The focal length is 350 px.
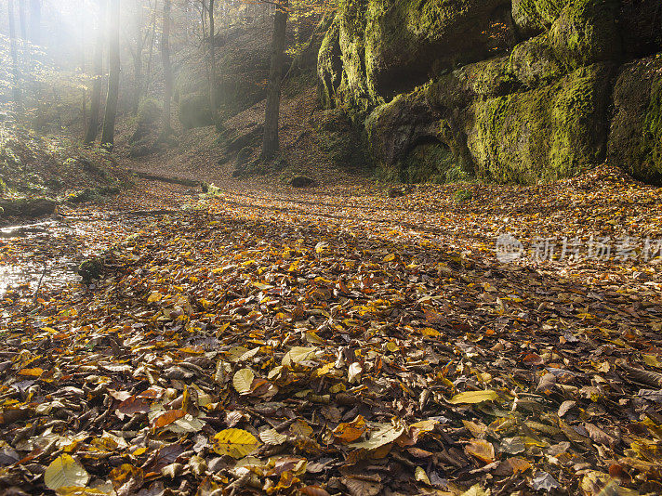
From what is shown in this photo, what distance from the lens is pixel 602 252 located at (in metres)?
4.83

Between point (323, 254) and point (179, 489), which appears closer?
point (179, 489)

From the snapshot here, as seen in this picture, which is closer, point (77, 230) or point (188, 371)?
point (188, 371)

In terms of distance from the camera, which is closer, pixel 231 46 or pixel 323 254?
pixel 323 254

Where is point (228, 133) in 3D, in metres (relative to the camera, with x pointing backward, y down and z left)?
(-18.72, -6.17, 5.52)

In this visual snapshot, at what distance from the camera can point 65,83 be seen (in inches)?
732

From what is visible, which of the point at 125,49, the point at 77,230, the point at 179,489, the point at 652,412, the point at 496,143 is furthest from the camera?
the point at 125,49

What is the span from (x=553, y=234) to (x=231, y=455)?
5.98 meters

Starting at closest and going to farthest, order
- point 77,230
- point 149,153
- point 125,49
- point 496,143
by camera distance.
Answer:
point 77,230 → point 496,143 → point 149,153 → point 125,49

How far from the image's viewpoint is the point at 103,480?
142cm

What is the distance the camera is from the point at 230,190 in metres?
12.2

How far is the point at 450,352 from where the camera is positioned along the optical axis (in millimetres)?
2463

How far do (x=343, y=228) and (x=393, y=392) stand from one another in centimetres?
461

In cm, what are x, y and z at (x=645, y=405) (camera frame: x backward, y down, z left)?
(-191, 86, -172)

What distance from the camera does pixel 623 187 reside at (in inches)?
256

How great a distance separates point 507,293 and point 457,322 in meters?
0.99

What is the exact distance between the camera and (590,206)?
632cm

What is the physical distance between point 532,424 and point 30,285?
16.9 ft

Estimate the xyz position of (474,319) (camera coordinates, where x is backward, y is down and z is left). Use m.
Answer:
(-3.02, 0.61, -1.24)

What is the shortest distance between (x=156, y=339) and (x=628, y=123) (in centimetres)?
873

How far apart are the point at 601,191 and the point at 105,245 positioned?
8958 mm

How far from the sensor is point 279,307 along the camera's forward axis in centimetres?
310

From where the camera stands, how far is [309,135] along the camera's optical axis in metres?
16.2
